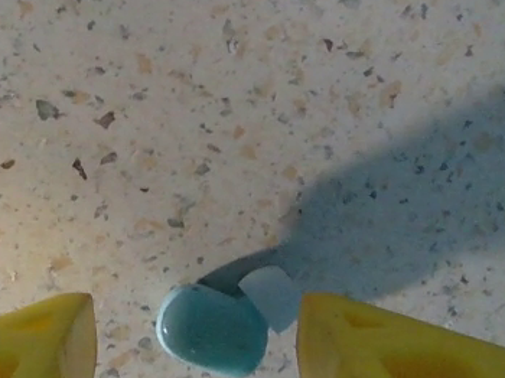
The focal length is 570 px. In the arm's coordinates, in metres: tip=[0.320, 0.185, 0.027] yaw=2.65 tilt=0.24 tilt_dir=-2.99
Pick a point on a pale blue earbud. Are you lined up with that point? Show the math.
Pale blue earbud: at (214, 329)
Going straight down, the gripper lands at: (181, 271)
Offset right in the image ≈ 0.004 m
Offset up in the image ≈ -0.008 m
Image right, in the arm's axes = (cos(yaw), sin(yaw)) = (cos(2.65), sin(2.65)) = (-0.882, 0.472)
Image up, in the arm's axes = (-sin(yaw), cos(yaw)) = (-0.472, -0.882)
Move = offset right · image right + offset up · image up = 0.004 · (-0.882, 0.472) + (-0.008) · (-0.472, -0.882) = (0.000, 0.009) m
New position = tip + move = (0.320, 0.185) + (0.000, 0.009) = (0.320, 0.194) m
Length of the move = √(0.000² + 0.009²) = 0.009 m
Lined up (within 0.02 m)? 0.009 < 0.02, so yes
